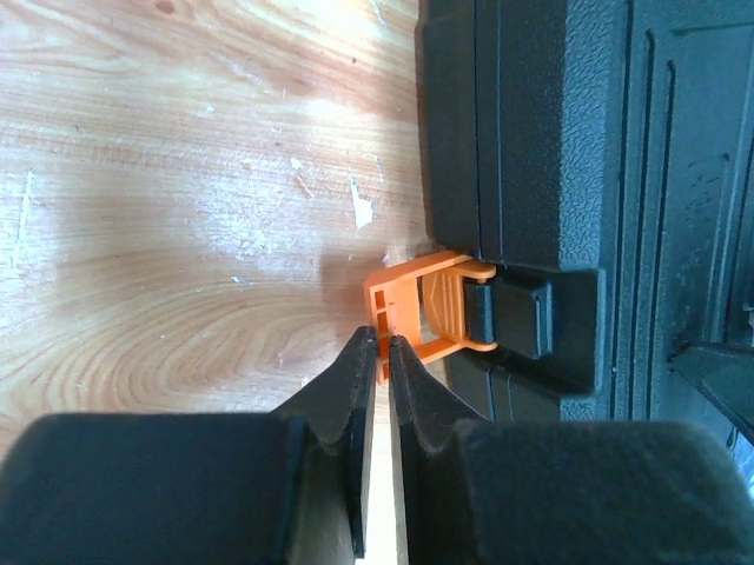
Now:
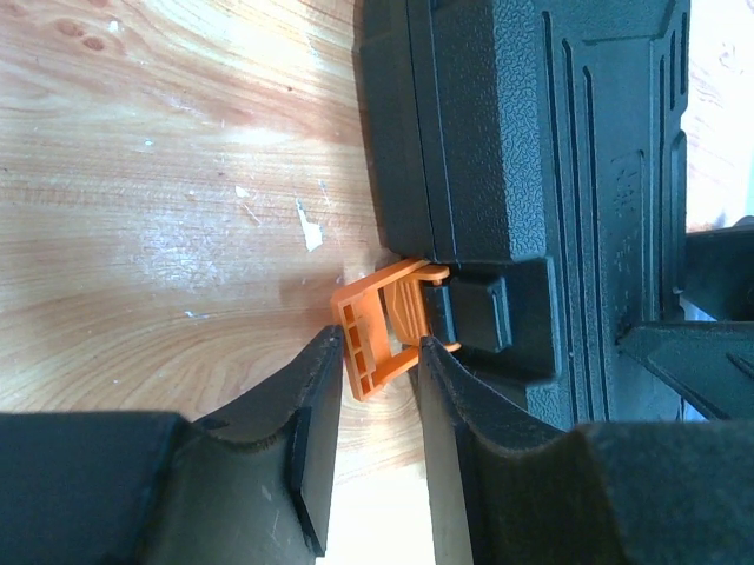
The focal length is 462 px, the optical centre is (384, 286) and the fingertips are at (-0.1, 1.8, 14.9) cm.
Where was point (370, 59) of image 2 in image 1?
[432, 40]
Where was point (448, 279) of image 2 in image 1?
[492, 279]
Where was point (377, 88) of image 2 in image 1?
[437, 72]
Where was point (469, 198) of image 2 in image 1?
[521, 199]
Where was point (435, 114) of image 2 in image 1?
[494, 107]
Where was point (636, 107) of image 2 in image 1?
[727, 106]
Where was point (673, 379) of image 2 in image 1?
[728, 407]
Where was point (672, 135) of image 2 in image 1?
out of view
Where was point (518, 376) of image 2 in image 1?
[556, 386]
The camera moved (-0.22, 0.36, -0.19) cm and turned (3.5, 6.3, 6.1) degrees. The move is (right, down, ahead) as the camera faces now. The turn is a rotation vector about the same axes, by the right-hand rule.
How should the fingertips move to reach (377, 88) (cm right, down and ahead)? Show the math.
Match in image 1: (437, 72)
Lens distortion: too large to triangulate
Depth by eye: about 15.3 cm
Right of the camera = (x - centre x) * depth / focal length = (377 - 384) * 15.3 / 462 = -0.2 cm
Down from the camera = (y - centre y) * depth / focal length = (88 - 286) * 15.3 / 462 = -6.6 cm
From the fingertips = (right, down, depth) - fingertips = (-0.2, -6.6, 15.3) - (-0.1, 1.8, 14.9) = (-0.1, -8.4, 0.4) cm
If I closed now, would that point be between the fingertips? no
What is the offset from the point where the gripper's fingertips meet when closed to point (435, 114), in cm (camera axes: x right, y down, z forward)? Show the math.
Match in image 1: (494, 107)
Lens distortion: too large to triangulate
Depth by eye: about 13.4 cm
Right of the camera = (x - centre x) * depth / focal length = (435 - 384) * 13.4 / 462 = 1.5 cm
Down from the camera = (y - centre y) * depth / focal length = (114 - 286) * 13.4 / 462 = -5.0 cm
From the fingertips = (right, down, depth) - fingertips = (1.5, -5.0, 13.4) - (-0.1, 1.8, 14.9) = (1.6, -6.8, -1.5) cm
If I closed now, would that point be between the fingertips? no
